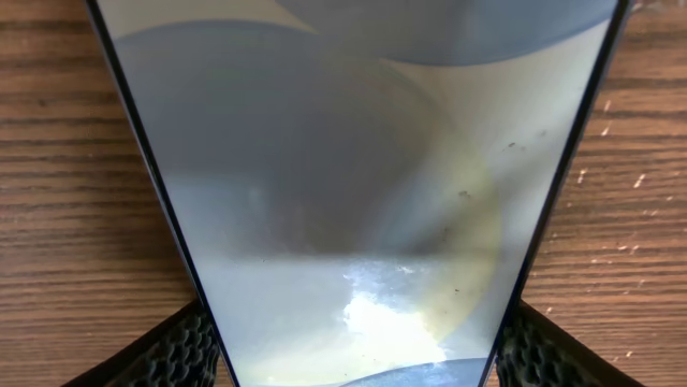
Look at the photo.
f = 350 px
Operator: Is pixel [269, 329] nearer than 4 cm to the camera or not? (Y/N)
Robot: N.
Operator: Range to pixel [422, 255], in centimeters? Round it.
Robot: Around 8 cm.
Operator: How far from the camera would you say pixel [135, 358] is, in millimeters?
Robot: Around 63 mm.
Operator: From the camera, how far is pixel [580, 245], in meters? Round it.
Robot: Around 0.08 m.
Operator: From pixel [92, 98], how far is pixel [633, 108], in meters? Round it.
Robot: Around 0.10 m.
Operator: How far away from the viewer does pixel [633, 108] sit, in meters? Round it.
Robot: Around 0.07 m.
